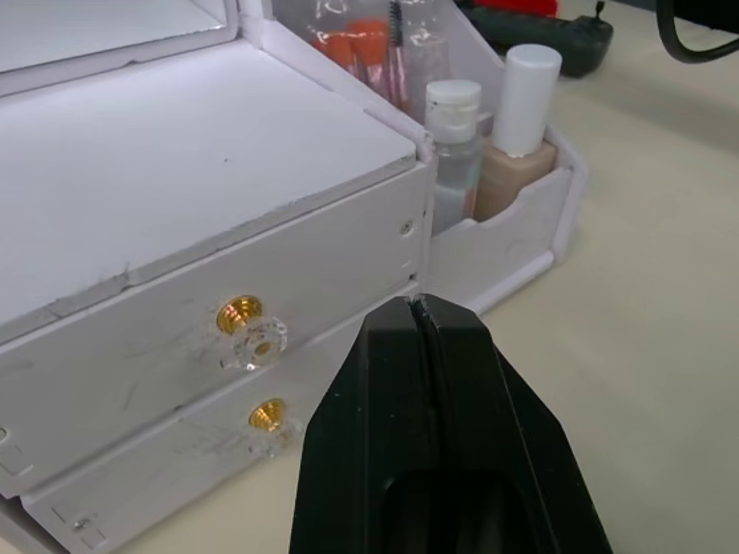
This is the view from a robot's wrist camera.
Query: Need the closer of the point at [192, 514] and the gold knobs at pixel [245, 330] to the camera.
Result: Looks like the gold knobs at pixel [245, 330].
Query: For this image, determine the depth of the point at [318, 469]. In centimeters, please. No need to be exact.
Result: Looks like 6 centimeters.
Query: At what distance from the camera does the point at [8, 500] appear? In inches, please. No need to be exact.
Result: The camera is 6 inches from the point at [8, 500].
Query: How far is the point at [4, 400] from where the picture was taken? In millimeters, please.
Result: About 125 millimeters from the camera.
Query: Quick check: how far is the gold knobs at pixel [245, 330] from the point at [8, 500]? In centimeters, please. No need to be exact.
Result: Around 8 centimeters.
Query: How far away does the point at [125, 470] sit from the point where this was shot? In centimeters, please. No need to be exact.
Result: Close to 16 centimeters.
